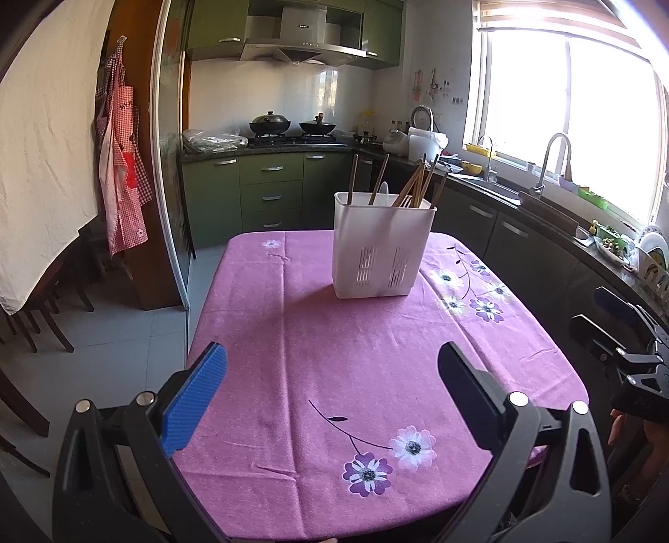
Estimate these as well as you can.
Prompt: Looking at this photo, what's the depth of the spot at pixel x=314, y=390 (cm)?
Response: I'd estimate 27.2 centimetres.

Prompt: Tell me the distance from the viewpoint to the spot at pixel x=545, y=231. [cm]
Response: That's 68.7 centimetres.

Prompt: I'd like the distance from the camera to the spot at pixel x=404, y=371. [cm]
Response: It's about 30.0 centimetres away.

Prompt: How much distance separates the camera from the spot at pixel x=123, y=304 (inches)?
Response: Looks like 50.8 inches.

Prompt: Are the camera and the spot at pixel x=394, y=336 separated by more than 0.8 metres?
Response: No.

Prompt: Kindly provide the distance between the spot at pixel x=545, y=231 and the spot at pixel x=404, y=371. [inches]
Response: They're about 32.8 inches apart.

